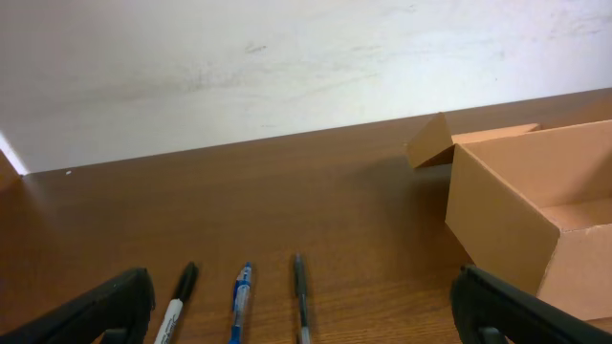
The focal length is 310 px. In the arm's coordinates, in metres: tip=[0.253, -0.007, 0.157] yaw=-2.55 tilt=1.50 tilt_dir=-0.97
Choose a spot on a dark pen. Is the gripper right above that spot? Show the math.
Dark pen: pixel (298, 264)
Going straight down, the gripper lands: below the picture
Gap right in the picture ≈ -0.029 m
Gap up in the picture ≈ 0.162 m
Picture right, in the arm's axes = (cos(yaw), sin(yaw)) = (cos(-2.55), sin(-2.55)) = (-0.830, -0.558)
Picture up, in the arm's axes = (-sin(yaw), cos(yaw)) = (0.558, -0.830)
Move = gap right × picture right + gap up × picture up = -0.029 × (-0.830, -0.558) + 0.162 × (0.558, -0.830) = (0.114, -0.118) m
Target = tip + move = (0.253, -0.007) + (0.114, -0.118) = (0.367, -0.125) m
Length of the move = √(0.114² + (-0.118)²) = 0.164 m
Lined up (within 0.02 m)? 0.164 ≥ 0.02, so no
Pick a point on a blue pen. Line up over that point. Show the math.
Blue pen: pixel (243, 281)
Going straight down, the gripper lands: below the picture
Gap right in the picture ≈ -0.083 m
Gap up in the picture ≈ 0.144 m
Picture right, in the arm's axes = (cos(yaw), sin(yaw)) = (cos(-2.55), sin(-2.55)) = (-0.830, -0.558)
Picture up, in the arm's axes = (-sin(yaw), cos(yaw)) = (0.558, -0.830)
Move = gap right × picture right + gap up × picture up = -0.083 × (-0.830, -0.558) + 0.144 × (0.558, -0.830) = (0.149, -0.073) m
Target = tip + move = (0.253, -0.007) + (0.149, -0.073) = (0.402, -0.080) m
Length of the move = √(0.149² + (-0.073)²) = 0.166 m
Lined up before the move (within 0.02 m)? 0.166 ≥ 0.02, so no
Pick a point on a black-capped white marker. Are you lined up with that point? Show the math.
Black-capped white marker: pixel (189, 273)
Going straight down, the gripper lands: below the picture
Gap right in the picture ≈ -0.143 m
Gap up in the picture ≈ 0.160 m
Picture right, in the arm's axes = (cos(yaw), sin(yaw)) = (cos(-2.55), sin(-2.55)) = (-0.830, -0.558)
Picture up, in the arm's axes = (-sin(yaw), cos(yaw)) = (0.558, -0.830)
Move = gap right × picture right + gap up × picture up = -0.143 × (-0.830, -0.558) + 0.160 × (0.558, -0.830) = (0.208, -0.053) m
Target = tip + move = (0.253, -0.007) + (0.208, -0.053) = (0.461, -0.060) m
Length of the move = √(0.208² + (-0.053)²) = 0.215 m
Lined up (within 0.02 m)? 0.215 ≥ 0.02, so no
